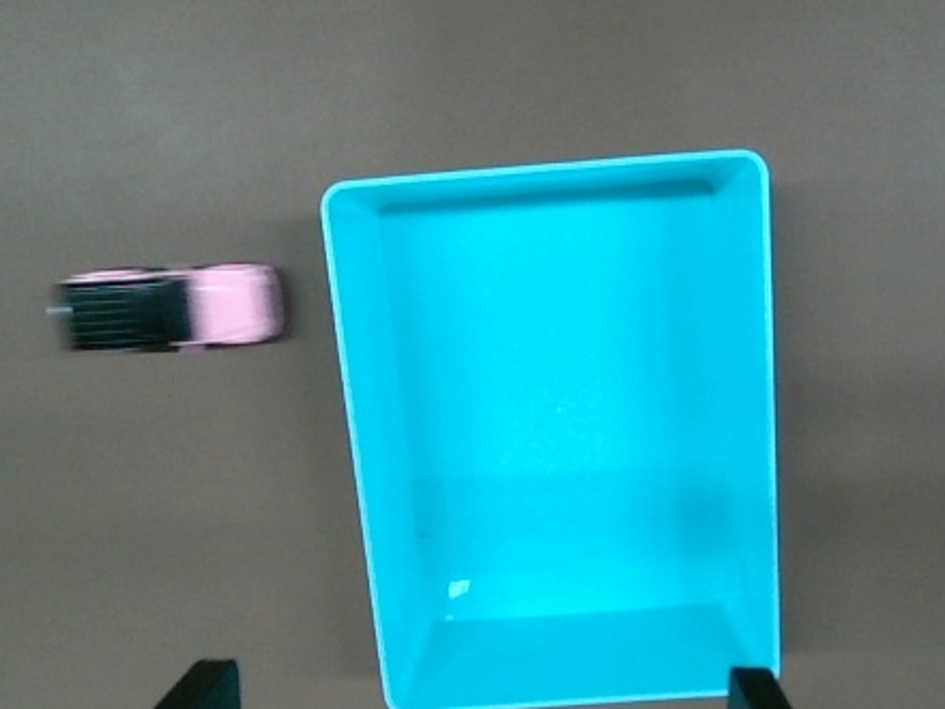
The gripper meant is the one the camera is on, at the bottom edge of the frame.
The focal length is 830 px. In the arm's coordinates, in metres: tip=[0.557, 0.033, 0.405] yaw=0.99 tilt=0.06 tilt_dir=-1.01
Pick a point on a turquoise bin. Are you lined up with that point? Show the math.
Turquoise bin: pixel (553, 329)
Where the gripper would land: (539, 369)
Gap right in the picture ~ 0.009 m
Gap up in the picture ~ 0.026 m
Picture right, in the arm's axes = (cos(yaw), sin(yaw)) = (cos(0.99), sin(0.99)) = (0.549, 0.836)
Picture up, in the arm's axes = (-sin(yaw), cos(yaw)) = (-0.836, 0.549)
Move = gap right * picture right + gap up * picture up = 0.009 * (0.549, 0.836) + 0.026 * (-0.836, 0.549) = (-0.017, 0.022) m
New position = tip + move = (0.557, 0.033) + (-0.017, 0.022) = (0.540, 0.055) m
Length of the move = sqrt((-0.017)**2 + 0.022**2) = 0.028 m
Lined up (within 0.02 m)? 0.028 >= 0.02, so no
